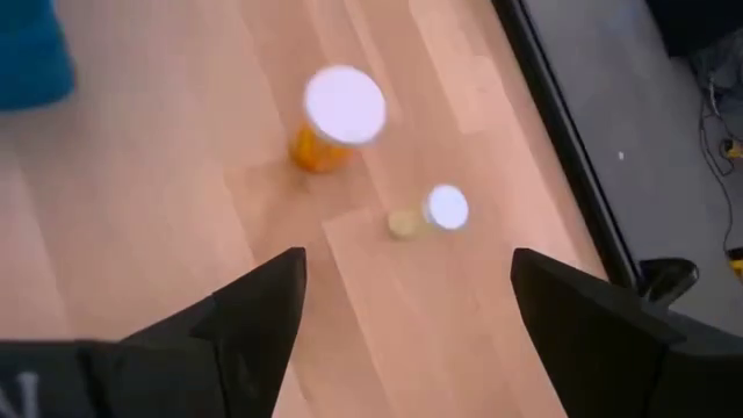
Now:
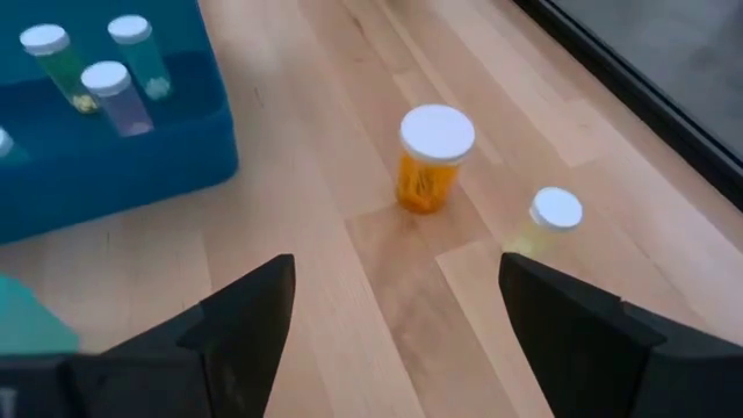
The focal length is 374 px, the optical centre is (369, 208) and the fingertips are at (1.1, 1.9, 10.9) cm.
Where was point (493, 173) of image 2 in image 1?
[393, 134]
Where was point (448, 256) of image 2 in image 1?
[336, 221]
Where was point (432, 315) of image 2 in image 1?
[314, 285]
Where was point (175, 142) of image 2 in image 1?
out of view
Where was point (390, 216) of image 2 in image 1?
[279, 172]
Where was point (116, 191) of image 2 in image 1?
out of view
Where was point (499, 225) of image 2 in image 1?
[389, 193]
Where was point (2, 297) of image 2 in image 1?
out of view
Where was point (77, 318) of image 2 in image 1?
out of view
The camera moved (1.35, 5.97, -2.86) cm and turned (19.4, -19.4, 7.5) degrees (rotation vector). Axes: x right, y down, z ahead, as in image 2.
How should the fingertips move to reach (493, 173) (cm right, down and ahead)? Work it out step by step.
In image 1: (393, 134)
Lens distortion: small
Corrected for the turn = (393, 134) rotated by (-19.4, 19.4, -7.5) degrees = (526, 250)
Parallax in y = 250 - 173 = 77 px
Pixels from centre = 250 - 208 = 42 px
Depth = (focal length * move down - pixels from centre * move ahead) / parallax = (374 * 5.97 - 42 * (-2.86)) / 77 = (2232.78 - (-120.12)) / 77 = 2352.9 / 77 = 30.6 cm
Right of the camera = (x - centre x) * depth / focal length = (493 - 369) * 30.6 / 374 = 10.1 cm
Down from the camera = (y - centre y) * depth / focal length = (173 - 208) * 30.6 / 374 = -2.9 cm
Offset = (right, down, depth) - fingertips = (10.1, -2.9, 30.6) - (1.1, 1.9, 10.9) = (9.0, -4.8, 19.7) cm
Between the fingers? no
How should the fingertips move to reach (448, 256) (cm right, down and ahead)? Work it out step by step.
In image 1: (336, 221)
Lens distortion: small
Corrected for the turn = (336, 221) rotated by (-19.4, 19.4, -7.5) degrees = (479, 354)
Parallax in y = 354 - 256 = 98 px
Pixels from centre = 354 - 208 = 146 px
Depth = (focal length * move down - pixels from centre * move ahead) / parallax = (374 * 5.97 - 146 * (-2.86)) / 98 = (2232.78 - (-417.56)) / 98 = 2650.34 / 98 = 27.0 cm
Right of the camera = (x - centre x) * depth / focal length = (448 - 369) * 27.0 / 374 = 5.7 cm
Down from the camera = (y - centre y) * depth / focal length = (256 - 208) * 27.0 / 374 = 3.5 cm
Offset = (right, down, depth) - fingertips = (5.7, 3.5, 27.0) - (1.1, 1.9, 10.9) = (4.6, 1.6, 16.1) cm
Between the fingers? no
